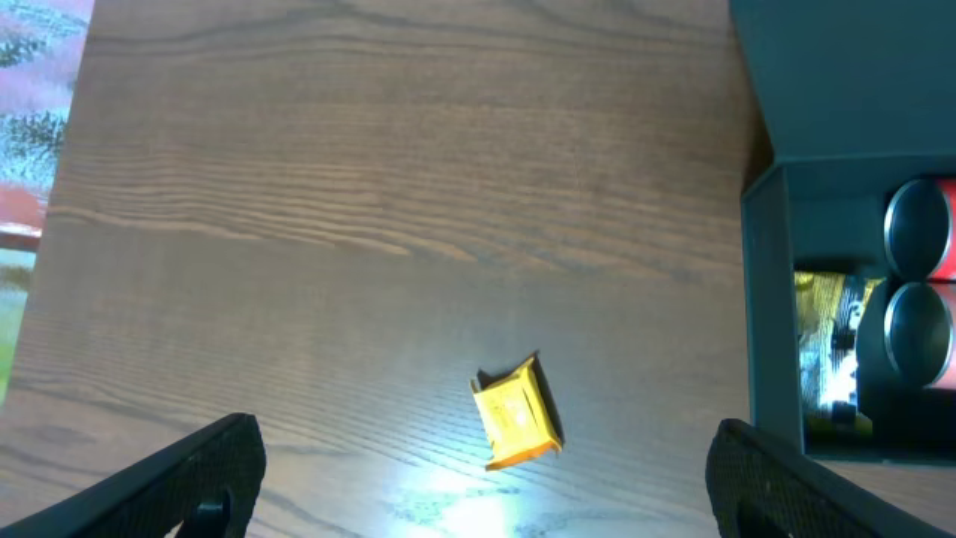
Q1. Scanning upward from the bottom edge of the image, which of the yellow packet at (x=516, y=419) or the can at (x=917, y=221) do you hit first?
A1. the yellow packet

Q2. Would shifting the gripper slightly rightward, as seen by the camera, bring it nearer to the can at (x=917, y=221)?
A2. yes

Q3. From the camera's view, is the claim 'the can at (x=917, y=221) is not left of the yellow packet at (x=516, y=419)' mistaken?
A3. no

